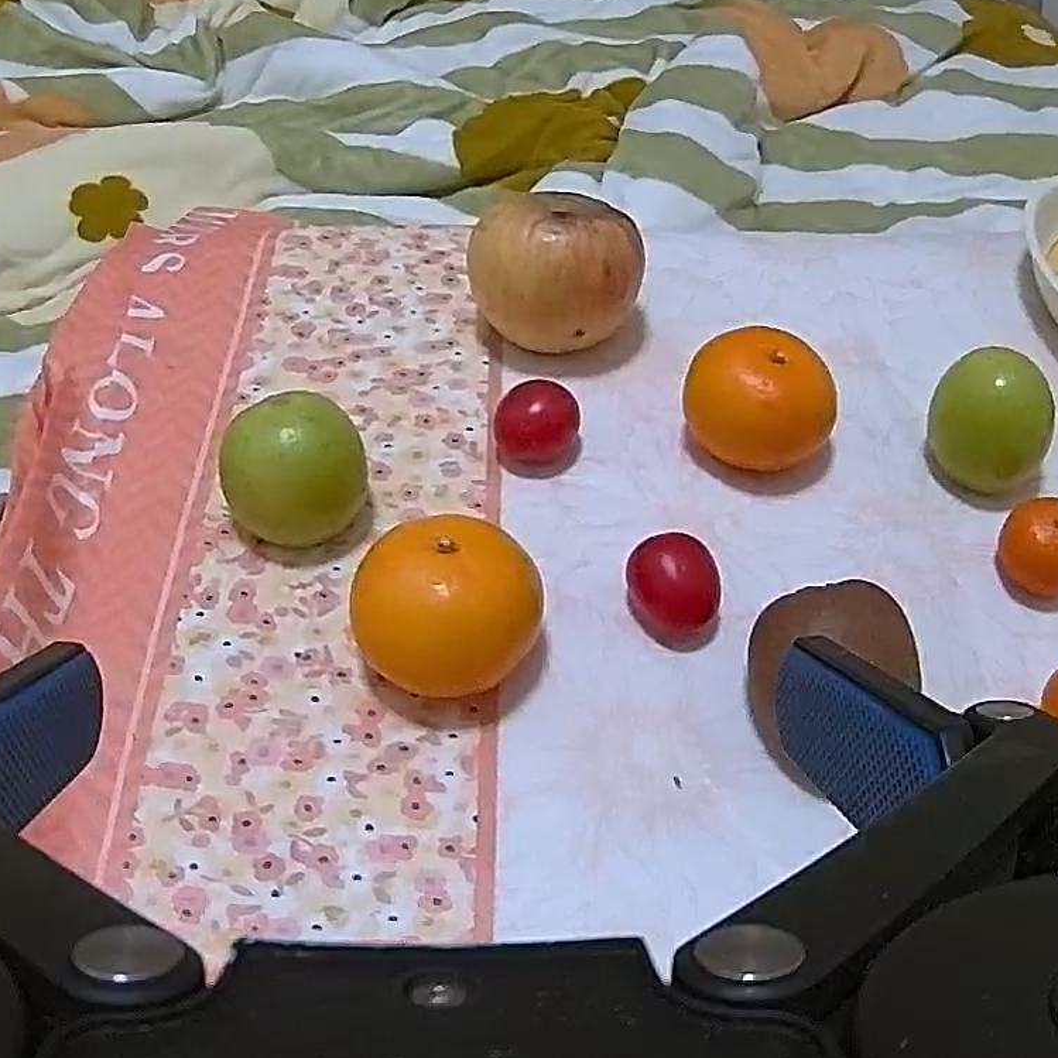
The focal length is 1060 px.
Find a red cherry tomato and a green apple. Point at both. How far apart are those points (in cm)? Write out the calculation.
Red cherry tomato: pixel (670, 571), depth ~ 32.9 cm
Green apple: pixel (294, 469), depth ~ 34.7 cm
Difference across the image ~ 12.5 cm
Depth difference = 34.7 - 32.9 = 1.8 cm
Straight-line distance = sqrt(difference across the image**2 + depth difference**2) = sqrt(12.5**2 + 1.8**2) = 12.6 cm
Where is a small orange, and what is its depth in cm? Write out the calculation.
Pixel: (757, 391)
Opposite edges: (759, 327), (759, 472)
Apparent span = 472 - 327 = 145 px
Physical span ~ 5.3 cm
Distance from the camera = focal length * physical span / apparent span = 1060 * 5.3 / 145 = 38.7 cm
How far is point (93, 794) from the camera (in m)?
0.297
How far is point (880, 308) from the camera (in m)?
0.459
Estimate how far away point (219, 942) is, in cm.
26.4
